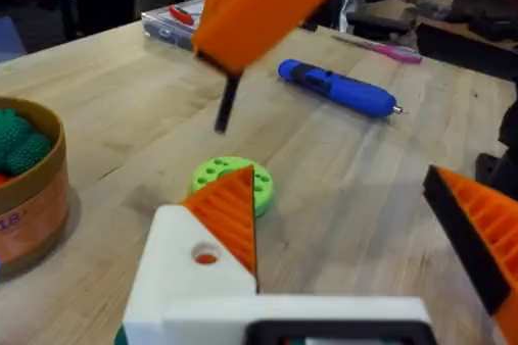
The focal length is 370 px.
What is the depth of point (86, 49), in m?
0.655
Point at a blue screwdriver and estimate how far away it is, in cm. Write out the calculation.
Location: (360, 95)
Edges: (281, 64), (402, 113)
Size in the image = √((402 - 281)² + (113 - 64)²) = 131 px
Actual size ≈ 21.9 cm
Depth = focal length · actual size / size in the image = 370 · 21.9 / 131 = 61.9 cm
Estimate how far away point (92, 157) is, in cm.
43.0
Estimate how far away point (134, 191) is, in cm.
39.5
